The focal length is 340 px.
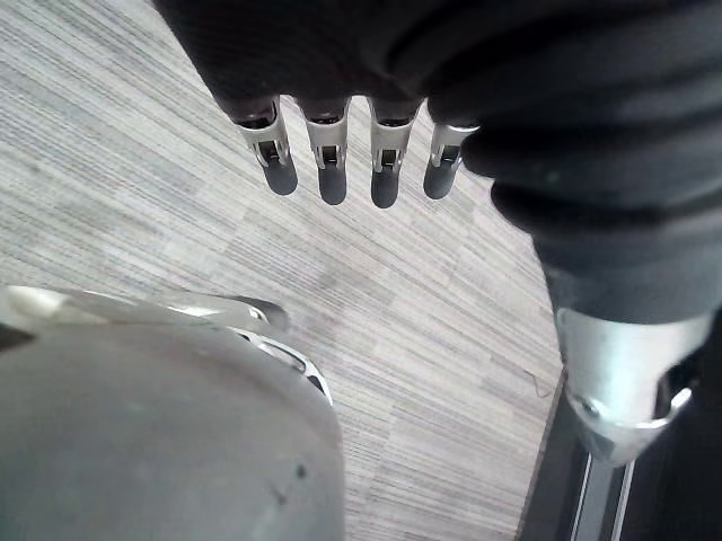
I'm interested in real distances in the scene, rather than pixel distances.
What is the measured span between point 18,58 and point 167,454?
2.234 ft

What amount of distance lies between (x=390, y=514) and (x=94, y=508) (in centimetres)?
76.1

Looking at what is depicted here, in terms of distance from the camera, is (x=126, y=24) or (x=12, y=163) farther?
(x=126, y=24)

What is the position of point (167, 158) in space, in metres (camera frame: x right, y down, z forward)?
(-0.333, -0.199, 0.562)

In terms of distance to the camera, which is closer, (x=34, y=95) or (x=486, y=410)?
(x=34, y=95)

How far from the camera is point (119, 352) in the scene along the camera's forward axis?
0.145 meters

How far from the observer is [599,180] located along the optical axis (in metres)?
0.054

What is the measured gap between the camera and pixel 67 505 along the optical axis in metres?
0.088

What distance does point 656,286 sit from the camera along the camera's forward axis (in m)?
0.063

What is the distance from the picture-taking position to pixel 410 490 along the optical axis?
2.413 ft

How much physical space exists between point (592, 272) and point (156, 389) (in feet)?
0.492

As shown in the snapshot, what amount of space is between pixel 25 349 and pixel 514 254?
0.925 meters

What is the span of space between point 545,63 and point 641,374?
0.070 m

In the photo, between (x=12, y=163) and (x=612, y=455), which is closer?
(x=612, y=455)

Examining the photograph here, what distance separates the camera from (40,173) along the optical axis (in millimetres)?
485

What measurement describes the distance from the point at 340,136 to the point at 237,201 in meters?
0.526

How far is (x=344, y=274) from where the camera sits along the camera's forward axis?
27.41 inches

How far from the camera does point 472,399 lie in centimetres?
81.9

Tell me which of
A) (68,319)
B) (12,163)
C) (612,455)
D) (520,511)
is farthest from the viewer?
(520,511)

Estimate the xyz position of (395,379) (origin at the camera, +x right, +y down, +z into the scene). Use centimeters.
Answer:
(5.1, 21.3, 73.9)

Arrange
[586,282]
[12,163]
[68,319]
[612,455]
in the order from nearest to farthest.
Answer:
[586,282] < [612,455] < [68,319] < [12,163]

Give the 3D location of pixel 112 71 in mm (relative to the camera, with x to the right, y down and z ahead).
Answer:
(-400, -322, 528)

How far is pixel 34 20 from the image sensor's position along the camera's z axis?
487 mm
